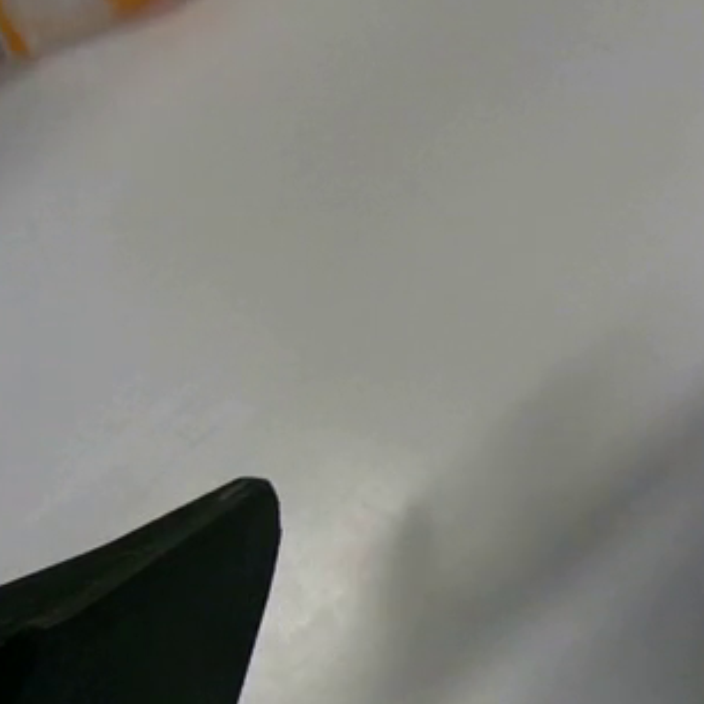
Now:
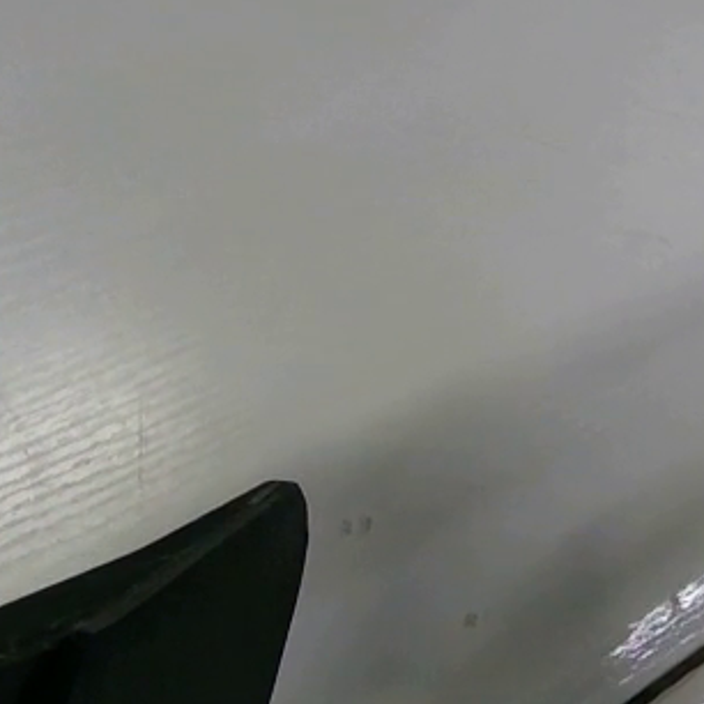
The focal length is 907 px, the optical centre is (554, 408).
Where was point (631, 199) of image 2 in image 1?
[510, 468]
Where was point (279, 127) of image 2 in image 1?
hidden
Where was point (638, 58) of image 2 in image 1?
[479, 316]
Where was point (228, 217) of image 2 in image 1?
hidden
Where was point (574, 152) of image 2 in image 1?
[436, 444]
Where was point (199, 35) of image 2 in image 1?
[58, 481]
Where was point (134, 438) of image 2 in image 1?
out of view
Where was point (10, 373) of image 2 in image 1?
out of view
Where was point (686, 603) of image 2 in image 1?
out of view
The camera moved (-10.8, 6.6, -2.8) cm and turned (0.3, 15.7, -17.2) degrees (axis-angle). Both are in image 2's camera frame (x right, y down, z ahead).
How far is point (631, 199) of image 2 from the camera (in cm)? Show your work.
Match in image 1: (510, 468)
Lens distortion: small
Corrected for the turn = (510, 468) rotated by (-0.3, -15.7, 17.2) degrees = (237, 421)
Disparity in x = 237 − 631 = -394 px
Pixels from centre = 237 − 554 = -317 px
Depth = (focal length × move right − pixels from centre × move ahead) / disparity = (907 × (-10.8) − (-317) × (-2.8)) / (-394) = (-9795.6 − 887.6) / (-394) = -10683.2 / (-394) = 27.1 cm
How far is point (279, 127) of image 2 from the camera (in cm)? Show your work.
Match in image 1: hidden, so can't triangulate
Depth by eye ≈ 23.7 cm
